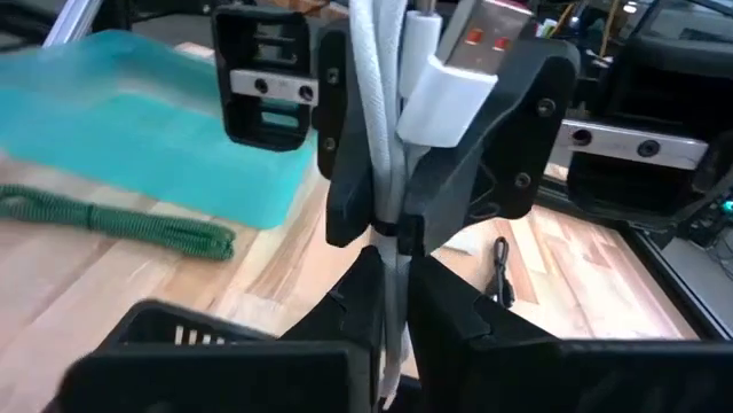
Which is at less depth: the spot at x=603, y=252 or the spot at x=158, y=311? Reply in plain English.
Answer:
Comparing the spot at x=603, y=252 with the spot at x=158, y=311, the nearer to the camera is the spot at x=158, y=311.
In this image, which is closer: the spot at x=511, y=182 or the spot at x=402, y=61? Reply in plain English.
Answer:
The nearer to the camera, of the spot at x=511, y=182 and the spot at x=402, y=61, is the spot at x=402, y=61.
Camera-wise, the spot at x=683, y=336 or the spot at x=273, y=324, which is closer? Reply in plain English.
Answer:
Of the spot at x=683, y=336 and the spot at x=273, y=324, the one in front from the camera's view is the spot at x=273, y=324.
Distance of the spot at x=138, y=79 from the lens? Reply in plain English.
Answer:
In this image, the depth of the spot at x=138, y=79 is roughly 433 mm.
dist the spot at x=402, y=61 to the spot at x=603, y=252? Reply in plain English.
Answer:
The spot at x=402, y=61 and the spot at x=603, y=252 sit about 485 mm from each other.
